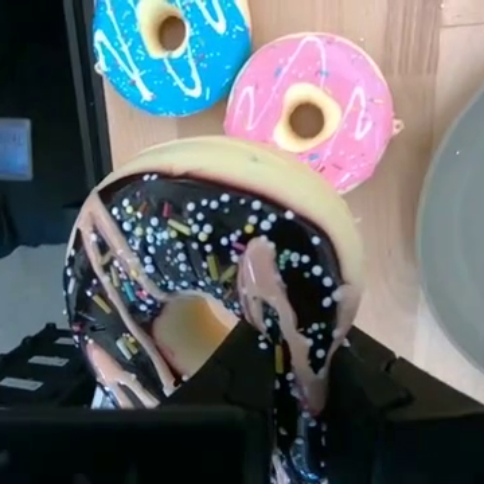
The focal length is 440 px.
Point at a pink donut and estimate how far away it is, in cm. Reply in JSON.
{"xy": [315, 69], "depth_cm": 20.0}
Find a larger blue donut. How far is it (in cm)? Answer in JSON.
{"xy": [174, 82], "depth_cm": 21.9}
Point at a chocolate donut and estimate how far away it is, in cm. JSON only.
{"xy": [213, 223], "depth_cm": 8.1}
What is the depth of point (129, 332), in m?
0.10
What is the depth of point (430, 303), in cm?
23.7
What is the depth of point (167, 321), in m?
0.10
